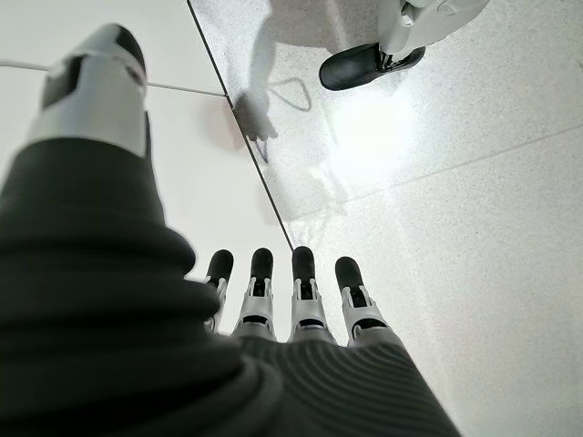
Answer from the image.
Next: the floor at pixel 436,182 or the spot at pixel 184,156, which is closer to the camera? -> spot at pixel 184,156
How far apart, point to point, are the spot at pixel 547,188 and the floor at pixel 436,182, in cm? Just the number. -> 19.1
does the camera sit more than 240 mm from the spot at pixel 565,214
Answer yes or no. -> Yes
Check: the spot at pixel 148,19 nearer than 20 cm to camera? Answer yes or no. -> No
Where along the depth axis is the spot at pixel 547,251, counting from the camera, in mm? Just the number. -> 579
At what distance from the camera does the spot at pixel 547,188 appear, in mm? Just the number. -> 551
